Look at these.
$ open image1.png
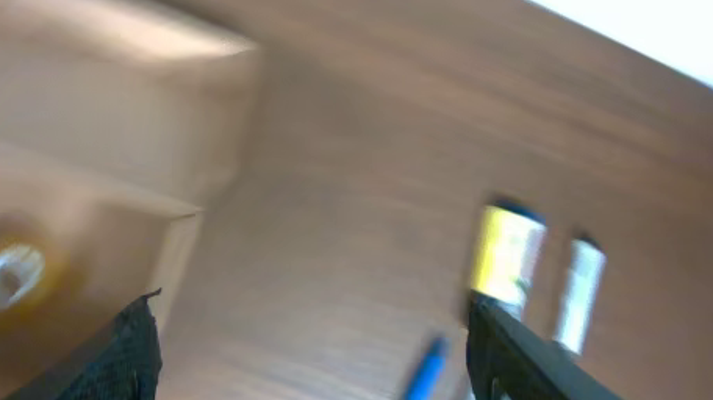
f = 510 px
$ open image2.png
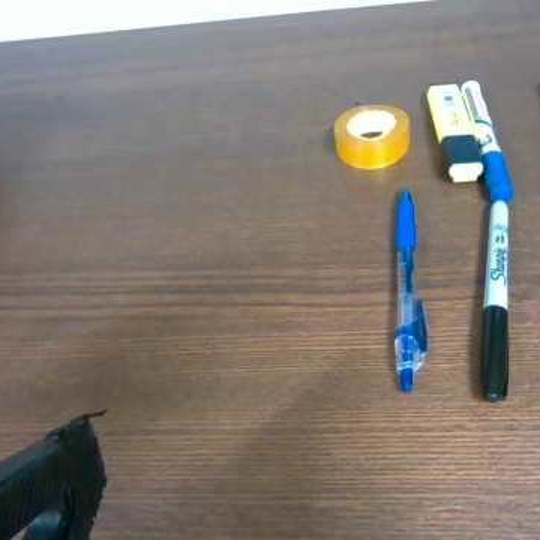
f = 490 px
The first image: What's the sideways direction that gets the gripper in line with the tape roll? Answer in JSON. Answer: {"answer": "left"}
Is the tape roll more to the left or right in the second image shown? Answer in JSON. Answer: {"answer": "right"}
